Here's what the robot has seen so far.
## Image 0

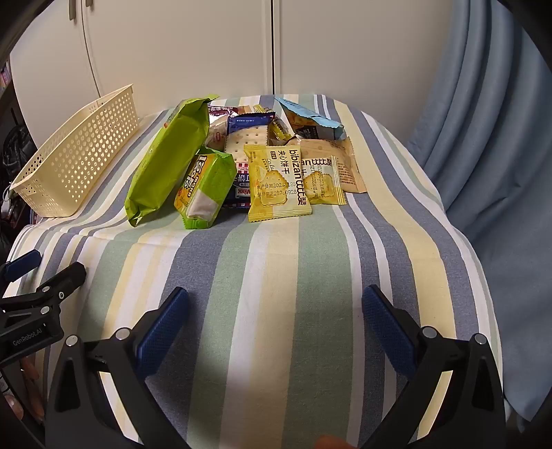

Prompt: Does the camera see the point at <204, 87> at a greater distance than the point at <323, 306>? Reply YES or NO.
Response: YES

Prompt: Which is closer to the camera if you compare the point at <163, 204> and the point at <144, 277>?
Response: point at <144, 277>

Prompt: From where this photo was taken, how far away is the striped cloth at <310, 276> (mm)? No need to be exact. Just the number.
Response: 125

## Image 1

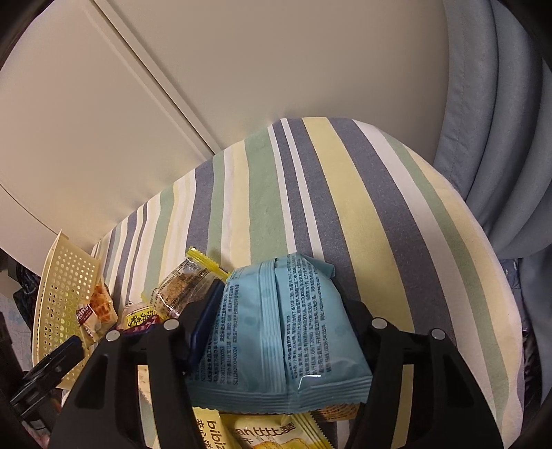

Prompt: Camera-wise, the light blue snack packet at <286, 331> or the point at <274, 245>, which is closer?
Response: light blue snack packet at <286, 331>

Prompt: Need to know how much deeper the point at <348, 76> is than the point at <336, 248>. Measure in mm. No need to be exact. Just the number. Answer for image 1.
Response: 62

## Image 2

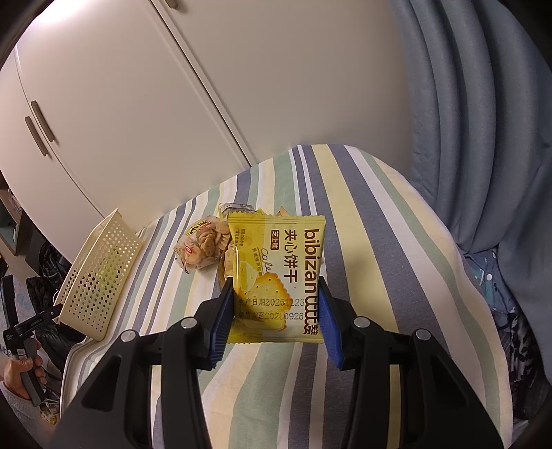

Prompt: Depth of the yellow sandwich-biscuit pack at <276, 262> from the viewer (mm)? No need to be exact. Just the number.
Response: 110

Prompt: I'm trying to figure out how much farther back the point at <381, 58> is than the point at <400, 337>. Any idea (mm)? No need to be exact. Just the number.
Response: 202

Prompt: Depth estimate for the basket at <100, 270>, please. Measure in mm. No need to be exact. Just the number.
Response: 296

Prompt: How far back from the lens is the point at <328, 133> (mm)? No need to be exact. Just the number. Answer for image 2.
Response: 380

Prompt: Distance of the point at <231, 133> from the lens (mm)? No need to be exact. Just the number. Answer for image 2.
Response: 372

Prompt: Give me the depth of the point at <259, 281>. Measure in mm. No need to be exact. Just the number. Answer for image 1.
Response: 108

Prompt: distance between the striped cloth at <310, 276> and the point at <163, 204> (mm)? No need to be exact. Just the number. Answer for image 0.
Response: 186

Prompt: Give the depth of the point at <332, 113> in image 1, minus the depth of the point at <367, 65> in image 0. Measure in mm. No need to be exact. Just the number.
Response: -82

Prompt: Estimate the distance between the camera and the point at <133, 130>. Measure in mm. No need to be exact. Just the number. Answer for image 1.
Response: 213

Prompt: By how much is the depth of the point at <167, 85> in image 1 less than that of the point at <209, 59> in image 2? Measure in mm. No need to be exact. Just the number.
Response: 86

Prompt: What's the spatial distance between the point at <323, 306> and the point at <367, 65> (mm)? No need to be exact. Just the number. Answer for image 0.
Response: 491

